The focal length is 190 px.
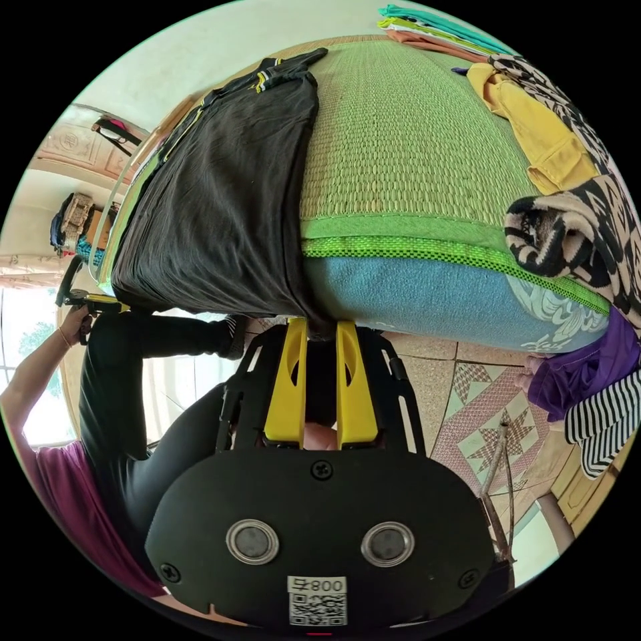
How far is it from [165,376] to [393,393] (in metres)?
1.544

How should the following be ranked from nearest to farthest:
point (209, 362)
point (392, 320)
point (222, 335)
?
point (392, 320) < point (222, 335) < point (209, 362)

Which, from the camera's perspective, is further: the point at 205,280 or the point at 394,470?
the point at 205,280

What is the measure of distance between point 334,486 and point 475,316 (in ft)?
0.350

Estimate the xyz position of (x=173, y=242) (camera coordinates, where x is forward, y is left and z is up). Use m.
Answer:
(0.134, 0.138, 0.079)

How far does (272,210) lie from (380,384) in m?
0.105

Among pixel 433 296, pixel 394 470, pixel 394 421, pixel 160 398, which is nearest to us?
pixel 394 470

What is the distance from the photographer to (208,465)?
4.2cm

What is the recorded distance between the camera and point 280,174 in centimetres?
9.0

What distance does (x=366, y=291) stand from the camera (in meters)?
0.100

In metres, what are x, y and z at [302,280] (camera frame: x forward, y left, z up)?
(0.101, 0.009, 0.025)

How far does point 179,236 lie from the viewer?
0.130 m

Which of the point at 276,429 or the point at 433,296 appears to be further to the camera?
the point at 433,296

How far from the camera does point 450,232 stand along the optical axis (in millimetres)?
64

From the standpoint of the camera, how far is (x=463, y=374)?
444 mm

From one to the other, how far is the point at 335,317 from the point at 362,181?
8.5 cm

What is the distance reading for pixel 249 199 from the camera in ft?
0.328

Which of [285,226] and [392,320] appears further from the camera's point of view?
[392,320]

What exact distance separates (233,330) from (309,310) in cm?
60.2

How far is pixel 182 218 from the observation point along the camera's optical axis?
132 mm

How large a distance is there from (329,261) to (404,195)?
52 millimetres

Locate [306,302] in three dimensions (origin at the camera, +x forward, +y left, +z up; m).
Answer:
(0.109, 0.008, 0.014)

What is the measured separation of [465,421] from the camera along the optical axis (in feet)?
1.414
